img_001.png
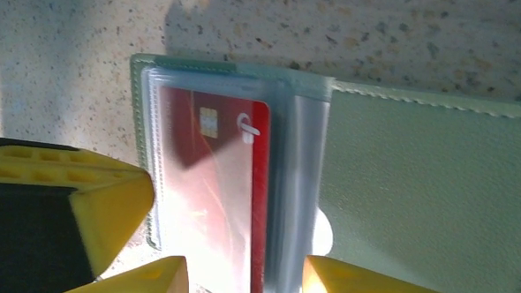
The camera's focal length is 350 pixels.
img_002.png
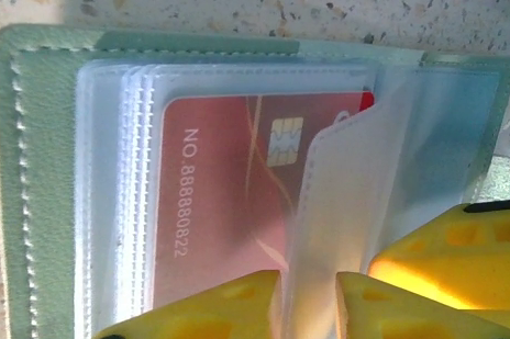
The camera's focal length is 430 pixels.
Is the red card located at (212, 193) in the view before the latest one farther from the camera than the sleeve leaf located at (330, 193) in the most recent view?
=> yes
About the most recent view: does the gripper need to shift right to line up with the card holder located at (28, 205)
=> no
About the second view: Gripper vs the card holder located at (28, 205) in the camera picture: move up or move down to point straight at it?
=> up
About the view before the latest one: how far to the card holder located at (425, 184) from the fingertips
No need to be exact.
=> 0.05 m
